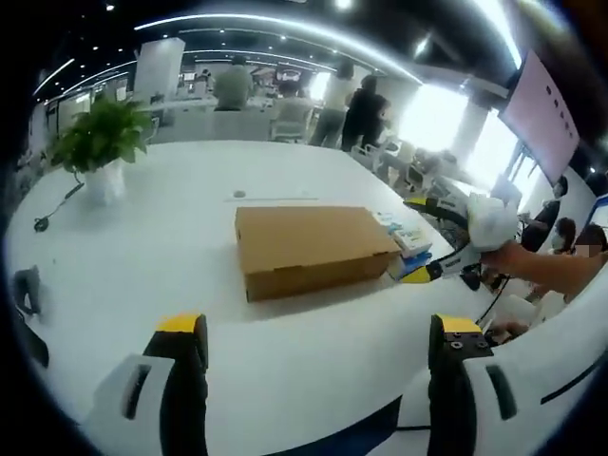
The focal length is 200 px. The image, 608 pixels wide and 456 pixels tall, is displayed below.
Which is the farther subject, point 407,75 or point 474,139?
point 407,75

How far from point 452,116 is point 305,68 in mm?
2752

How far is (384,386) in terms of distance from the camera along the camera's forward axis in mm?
241

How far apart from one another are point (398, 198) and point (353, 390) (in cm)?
79.4

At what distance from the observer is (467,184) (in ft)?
6.73

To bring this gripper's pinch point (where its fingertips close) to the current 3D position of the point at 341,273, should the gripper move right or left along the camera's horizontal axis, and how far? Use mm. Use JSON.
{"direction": "right", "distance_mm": 51}

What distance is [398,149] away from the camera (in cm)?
265.4

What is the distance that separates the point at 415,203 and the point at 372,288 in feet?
0.66

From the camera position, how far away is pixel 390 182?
2651 millimetres

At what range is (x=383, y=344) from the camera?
0.31m

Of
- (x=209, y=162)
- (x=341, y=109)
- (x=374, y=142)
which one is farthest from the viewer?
(x=374, y=142)

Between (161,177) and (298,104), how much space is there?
2.02 meters

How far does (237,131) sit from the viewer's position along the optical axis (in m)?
1.05

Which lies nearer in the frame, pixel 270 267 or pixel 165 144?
pixel 270 267

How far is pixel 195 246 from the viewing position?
14.67 inches

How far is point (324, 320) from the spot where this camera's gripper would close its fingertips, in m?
0.23

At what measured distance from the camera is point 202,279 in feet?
1.05

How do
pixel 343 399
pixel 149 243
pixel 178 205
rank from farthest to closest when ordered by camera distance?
pixel 178 205
pixel 149 243
pixel 343 399

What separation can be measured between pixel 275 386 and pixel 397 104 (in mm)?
4126

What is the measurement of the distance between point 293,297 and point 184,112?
289.9 centimetres

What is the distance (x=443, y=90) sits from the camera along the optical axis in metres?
2.50

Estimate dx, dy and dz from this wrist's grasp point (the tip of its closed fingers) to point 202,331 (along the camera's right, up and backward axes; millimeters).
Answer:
(-63, -8, 31)

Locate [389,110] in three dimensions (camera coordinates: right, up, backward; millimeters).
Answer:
(1273, 2031, -2774)

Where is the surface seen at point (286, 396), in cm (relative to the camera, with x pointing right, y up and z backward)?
(-3.9, -23.2, -20.9)

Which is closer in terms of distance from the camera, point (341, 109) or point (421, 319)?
point (421, 319)

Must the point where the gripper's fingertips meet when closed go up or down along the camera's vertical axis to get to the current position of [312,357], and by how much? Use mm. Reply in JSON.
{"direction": "down", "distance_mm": 146}

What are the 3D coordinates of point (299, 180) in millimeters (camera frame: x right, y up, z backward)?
(-54, 184, -722)
